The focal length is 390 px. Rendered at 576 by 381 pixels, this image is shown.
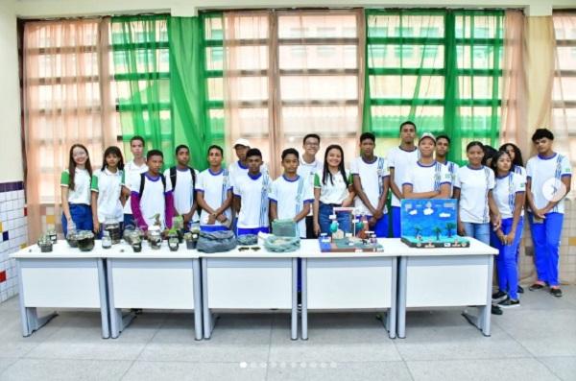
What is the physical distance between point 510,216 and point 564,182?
75 centimetres

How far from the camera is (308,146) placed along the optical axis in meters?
3.79

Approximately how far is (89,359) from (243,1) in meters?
3.59

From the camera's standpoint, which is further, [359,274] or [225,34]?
[225,34]

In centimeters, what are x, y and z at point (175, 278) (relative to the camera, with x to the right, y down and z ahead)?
(-86, 67, 295)

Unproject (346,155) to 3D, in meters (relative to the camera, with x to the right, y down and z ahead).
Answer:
(0.64, -0.38, 4.25)

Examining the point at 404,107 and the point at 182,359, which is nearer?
the point at 182,359

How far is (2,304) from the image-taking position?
3.87 metres

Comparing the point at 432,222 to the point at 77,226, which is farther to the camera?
the point at 77,226

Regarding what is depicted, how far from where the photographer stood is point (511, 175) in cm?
371

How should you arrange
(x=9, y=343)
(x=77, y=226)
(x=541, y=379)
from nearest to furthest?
(x=541, y=379) → (x=9, y=343) → (x=77, y=226)

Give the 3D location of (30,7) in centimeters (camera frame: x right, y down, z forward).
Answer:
(-283, -201, 424)

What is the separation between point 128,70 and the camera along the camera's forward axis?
4.23m

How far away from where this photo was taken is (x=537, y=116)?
4168 mm

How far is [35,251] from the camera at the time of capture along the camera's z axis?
3062 mm

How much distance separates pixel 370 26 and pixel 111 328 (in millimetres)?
3831

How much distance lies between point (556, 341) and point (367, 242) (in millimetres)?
1621

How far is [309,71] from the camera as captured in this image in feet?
13.9

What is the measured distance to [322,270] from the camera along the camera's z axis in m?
2.91

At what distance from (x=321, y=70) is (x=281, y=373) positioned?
3.06 meters

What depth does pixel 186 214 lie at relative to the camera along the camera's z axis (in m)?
3.88

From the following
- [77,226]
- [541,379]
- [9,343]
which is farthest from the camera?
[77,226]

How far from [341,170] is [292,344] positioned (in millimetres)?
1649
